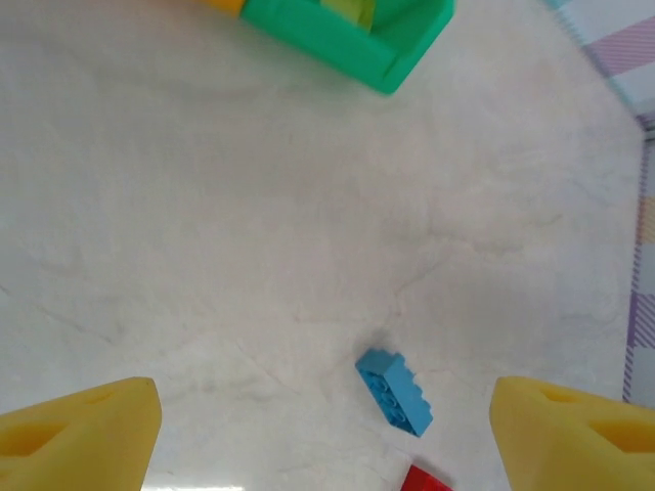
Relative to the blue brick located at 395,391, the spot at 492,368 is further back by 4.7 inches.
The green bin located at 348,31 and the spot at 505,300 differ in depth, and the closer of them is the green bin located at 348,31.
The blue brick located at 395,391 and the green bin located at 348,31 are 9.5 inches apart.
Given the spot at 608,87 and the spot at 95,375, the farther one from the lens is the spot at 608,87.
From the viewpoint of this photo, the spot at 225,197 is 9.7 inches away.
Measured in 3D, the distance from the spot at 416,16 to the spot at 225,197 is 7.0 inches.
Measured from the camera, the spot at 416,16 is 10.7 inches away.
